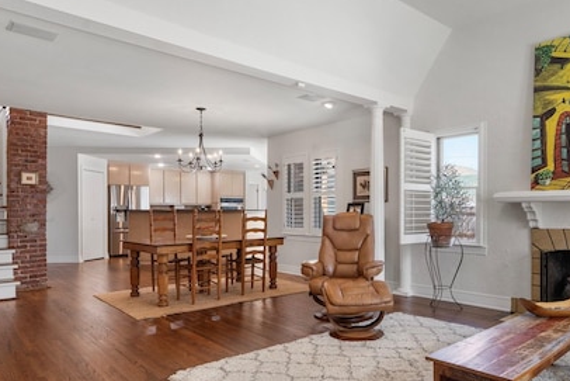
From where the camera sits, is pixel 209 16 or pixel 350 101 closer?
pixel 209 16

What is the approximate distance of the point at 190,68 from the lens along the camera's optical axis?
4.61 m

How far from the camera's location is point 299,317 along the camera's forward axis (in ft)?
14.2

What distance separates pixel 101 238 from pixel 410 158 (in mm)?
7835

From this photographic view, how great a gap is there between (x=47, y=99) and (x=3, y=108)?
1528mm

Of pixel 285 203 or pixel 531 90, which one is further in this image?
pixel 285 203

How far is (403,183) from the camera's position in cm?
472

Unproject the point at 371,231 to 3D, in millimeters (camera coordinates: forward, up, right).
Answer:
(4286, -429, 920)

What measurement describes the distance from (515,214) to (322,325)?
2.36m

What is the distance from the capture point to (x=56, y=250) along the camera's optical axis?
9.42m

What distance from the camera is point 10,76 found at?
5.10m

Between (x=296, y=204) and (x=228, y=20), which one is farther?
(x=296, y=204)

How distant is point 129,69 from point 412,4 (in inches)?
120

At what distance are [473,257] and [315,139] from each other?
355 centimetres

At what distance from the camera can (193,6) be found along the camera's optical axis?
344 centimetres

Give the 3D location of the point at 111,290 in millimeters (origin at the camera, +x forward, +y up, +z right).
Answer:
(6050, -1384, -2337)

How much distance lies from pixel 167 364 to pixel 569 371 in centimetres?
279

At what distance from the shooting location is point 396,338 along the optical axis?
346cm

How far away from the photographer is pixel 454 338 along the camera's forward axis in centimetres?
338

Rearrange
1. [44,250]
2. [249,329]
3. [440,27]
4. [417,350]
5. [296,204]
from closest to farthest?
[417,350], [249,329], [440,27], [44,250], [296,204]

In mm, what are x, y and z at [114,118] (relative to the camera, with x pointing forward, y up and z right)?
(7104, 1116, -2640)

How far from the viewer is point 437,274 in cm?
496

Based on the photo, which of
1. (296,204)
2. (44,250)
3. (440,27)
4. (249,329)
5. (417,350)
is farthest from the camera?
(296,204)
